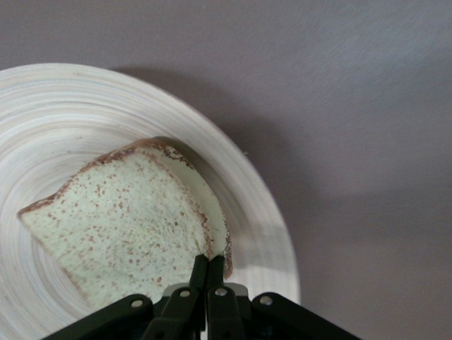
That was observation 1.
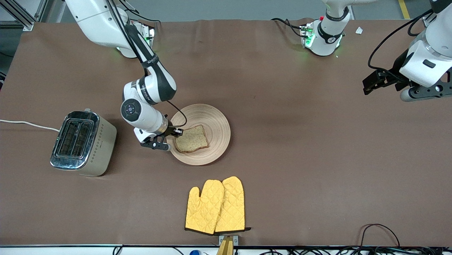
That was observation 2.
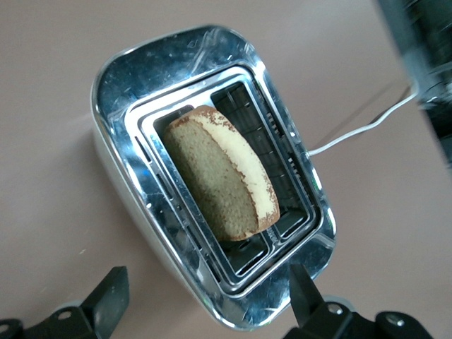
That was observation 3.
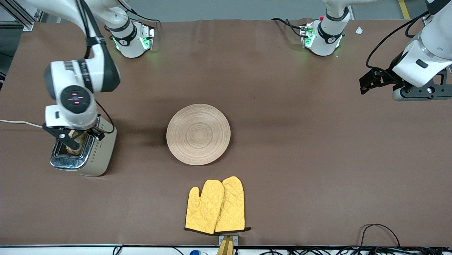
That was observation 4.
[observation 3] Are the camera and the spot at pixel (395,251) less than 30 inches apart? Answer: Yes
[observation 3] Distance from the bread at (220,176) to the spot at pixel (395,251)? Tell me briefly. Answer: Around 21.5 inches, point to point.
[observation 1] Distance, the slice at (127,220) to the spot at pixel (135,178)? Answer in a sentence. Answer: They're about 1.2 inches apart.
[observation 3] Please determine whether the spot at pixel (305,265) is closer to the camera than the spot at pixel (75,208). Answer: Yes
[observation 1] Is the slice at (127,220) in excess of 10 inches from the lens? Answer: No
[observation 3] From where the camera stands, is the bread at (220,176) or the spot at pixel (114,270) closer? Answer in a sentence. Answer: The spot at pixel (114,270) is in front.
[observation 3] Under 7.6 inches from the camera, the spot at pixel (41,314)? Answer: No
